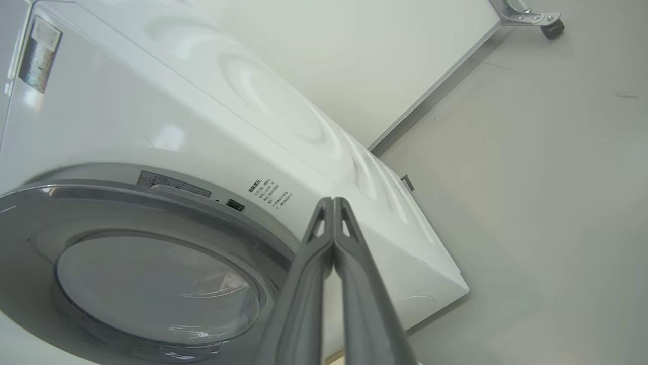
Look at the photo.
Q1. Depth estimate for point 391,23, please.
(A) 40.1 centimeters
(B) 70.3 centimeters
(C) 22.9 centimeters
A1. (B)

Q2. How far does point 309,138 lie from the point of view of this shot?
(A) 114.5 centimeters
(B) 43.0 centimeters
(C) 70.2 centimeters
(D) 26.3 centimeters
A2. (B)

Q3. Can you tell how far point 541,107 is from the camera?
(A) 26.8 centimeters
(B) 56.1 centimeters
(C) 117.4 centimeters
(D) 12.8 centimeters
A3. (B)

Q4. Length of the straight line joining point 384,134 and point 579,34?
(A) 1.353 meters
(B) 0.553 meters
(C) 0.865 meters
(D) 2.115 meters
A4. (B)

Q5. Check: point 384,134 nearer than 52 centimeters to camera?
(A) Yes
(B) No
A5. (B)

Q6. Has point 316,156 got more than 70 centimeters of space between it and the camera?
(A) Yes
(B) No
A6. (B)

